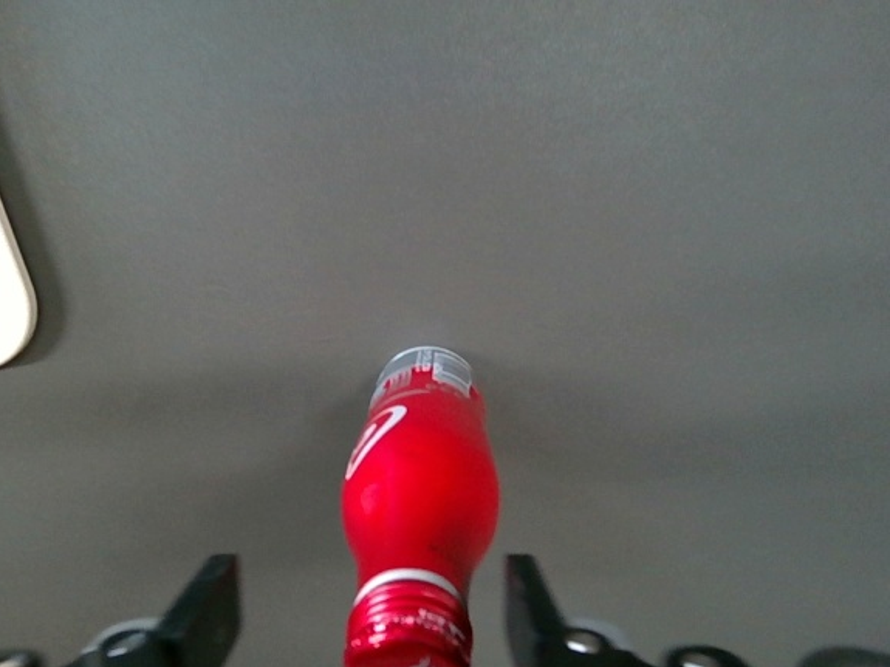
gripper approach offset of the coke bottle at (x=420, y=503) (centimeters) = 0.6
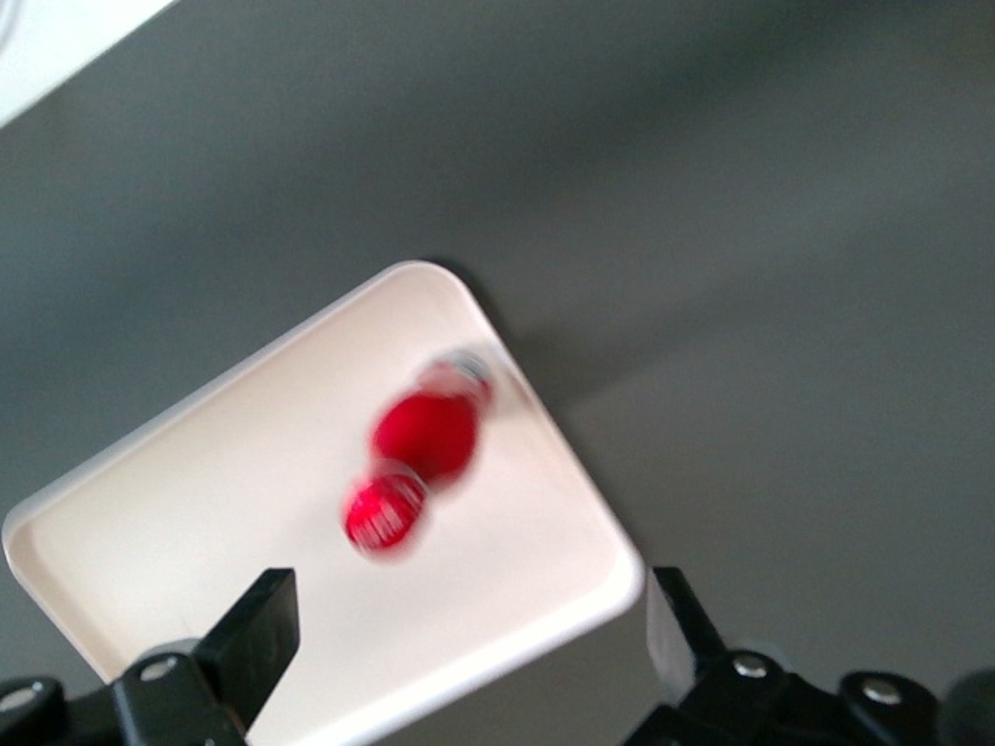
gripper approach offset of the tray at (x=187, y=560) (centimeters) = 25.0
